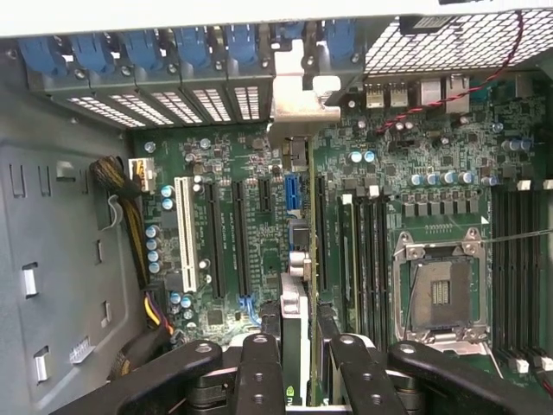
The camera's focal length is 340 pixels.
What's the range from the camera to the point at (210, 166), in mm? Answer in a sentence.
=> The distance from the camera to the point at (210, 166) is 258 mm.
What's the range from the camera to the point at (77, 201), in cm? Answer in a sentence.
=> The point at (77, 201) has a depth from the camera of 18.5 cm.
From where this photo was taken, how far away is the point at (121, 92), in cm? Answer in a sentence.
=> The estimated depth of the point at (121, 92) from the camera is 15.9 cm.
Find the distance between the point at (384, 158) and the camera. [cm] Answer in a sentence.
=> Measured from the camera, the point at (384, 158) is 26.4 cm away.
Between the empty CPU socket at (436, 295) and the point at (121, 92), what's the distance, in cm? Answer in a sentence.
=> The 3D distance between the empty CPU socket at (436, 295) and the point at (121, 92) comes to 26.3 cm.
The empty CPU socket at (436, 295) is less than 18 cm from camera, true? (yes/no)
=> no
